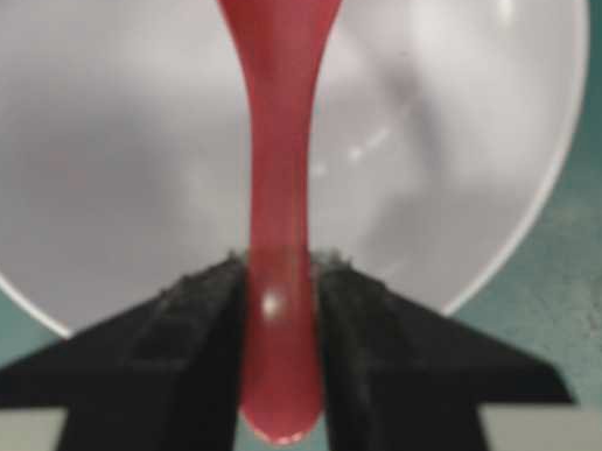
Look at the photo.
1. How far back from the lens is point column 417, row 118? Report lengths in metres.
Looks like 0.217 metres.
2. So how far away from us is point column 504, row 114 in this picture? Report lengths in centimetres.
I'd estimate 18.7 centimetres.
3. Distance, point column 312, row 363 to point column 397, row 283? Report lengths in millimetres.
That's roughly 66 millimetres.
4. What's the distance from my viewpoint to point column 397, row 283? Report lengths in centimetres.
That's 21.1 centimetres.
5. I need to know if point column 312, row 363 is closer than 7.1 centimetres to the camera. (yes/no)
no
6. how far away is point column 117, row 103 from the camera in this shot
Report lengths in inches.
Its depth is about 8.8 inches.
